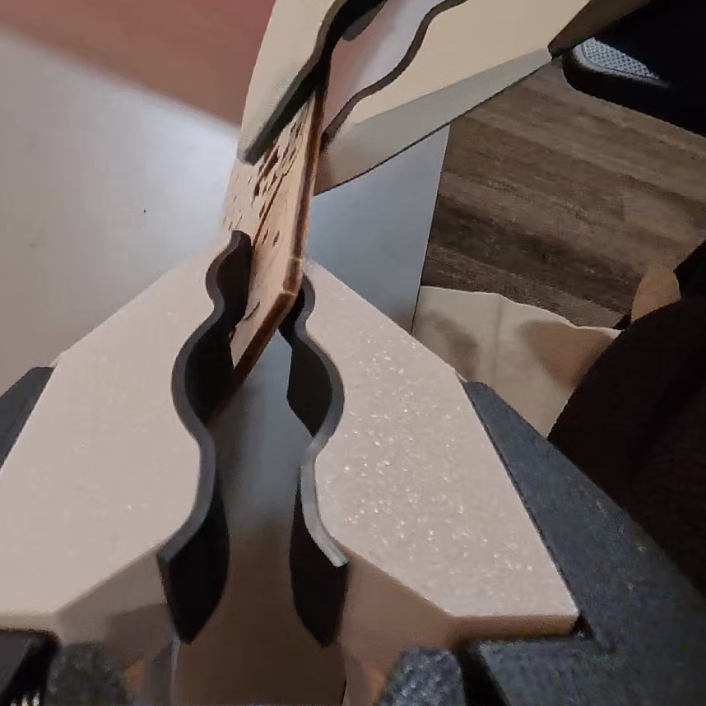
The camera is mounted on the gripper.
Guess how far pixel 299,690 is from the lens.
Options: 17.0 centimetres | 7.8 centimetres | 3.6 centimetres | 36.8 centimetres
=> 17.0 centimetres
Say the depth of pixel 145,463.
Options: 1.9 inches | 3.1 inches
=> 3.1 inches
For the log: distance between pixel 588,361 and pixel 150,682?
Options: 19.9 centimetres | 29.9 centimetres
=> 29.9 centimetres
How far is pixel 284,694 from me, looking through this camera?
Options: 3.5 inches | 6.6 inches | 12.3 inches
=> 6.6 inches
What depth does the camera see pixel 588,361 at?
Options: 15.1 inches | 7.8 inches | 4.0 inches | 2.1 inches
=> 15.1 inches
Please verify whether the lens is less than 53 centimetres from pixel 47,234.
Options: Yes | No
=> Yes
